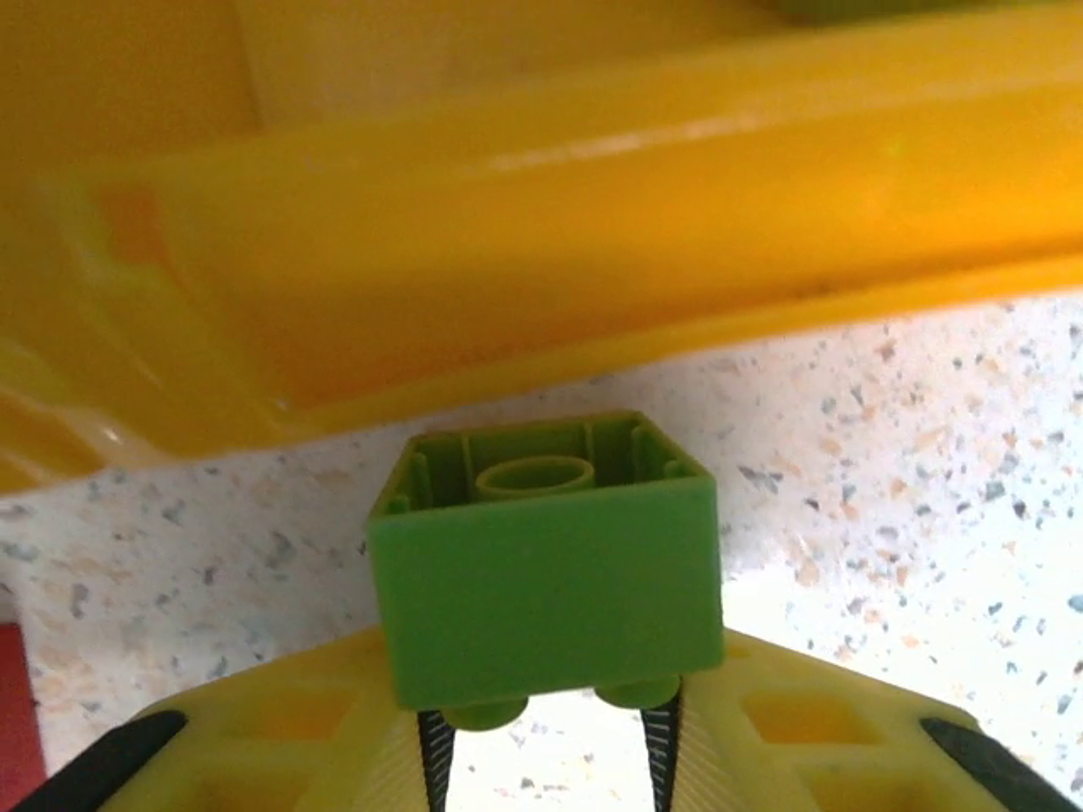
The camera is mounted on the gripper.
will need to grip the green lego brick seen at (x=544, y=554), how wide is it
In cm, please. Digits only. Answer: 3.3
